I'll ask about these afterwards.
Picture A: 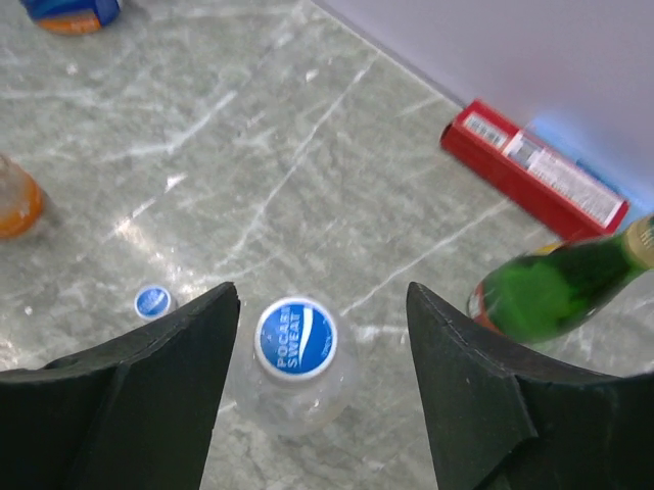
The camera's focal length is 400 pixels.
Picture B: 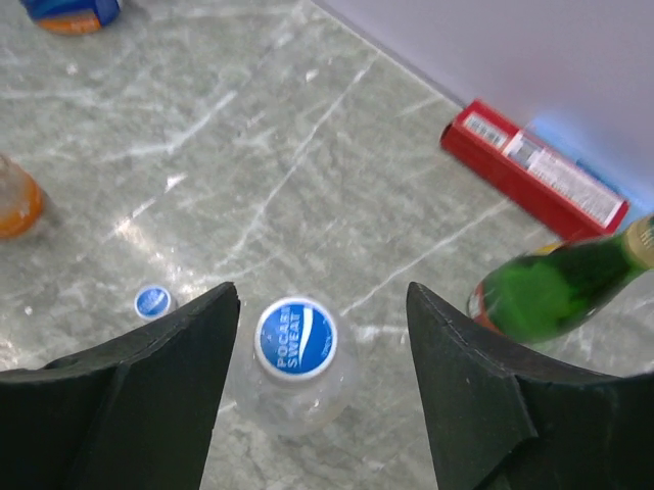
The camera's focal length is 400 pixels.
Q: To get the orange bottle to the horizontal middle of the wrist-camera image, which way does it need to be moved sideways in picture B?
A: Right
